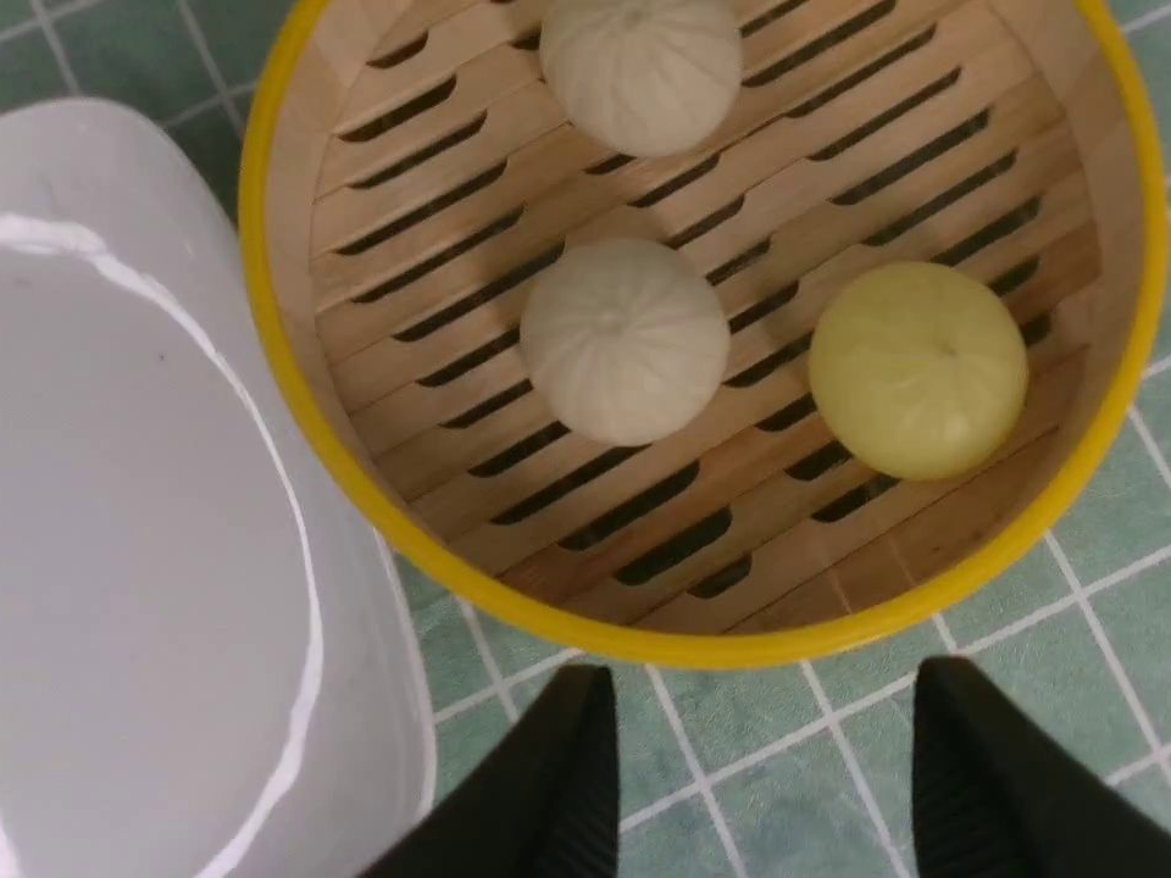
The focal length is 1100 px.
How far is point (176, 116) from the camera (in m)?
0.339
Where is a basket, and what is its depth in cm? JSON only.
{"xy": [936, 135], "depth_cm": 32.1}
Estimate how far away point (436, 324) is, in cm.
30.2
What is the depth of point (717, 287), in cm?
30.9
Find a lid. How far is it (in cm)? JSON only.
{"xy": [172, 703], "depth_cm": 30.2}
